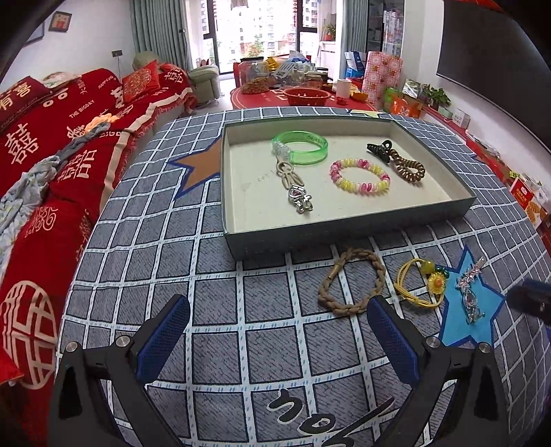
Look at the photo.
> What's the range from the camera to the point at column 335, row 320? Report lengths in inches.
around 5.4 in
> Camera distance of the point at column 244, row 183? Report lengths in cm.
around 22.8 cm
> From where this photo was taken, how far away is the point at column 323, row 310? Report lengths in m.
around 0.142 m
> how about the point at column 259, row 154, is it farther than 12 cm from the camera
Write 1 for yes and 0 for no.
1
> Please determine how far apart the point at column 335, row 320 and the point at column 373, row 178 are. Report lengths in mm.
around 177 mm
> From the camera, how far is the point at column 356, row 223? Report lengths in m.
around 0.157 m
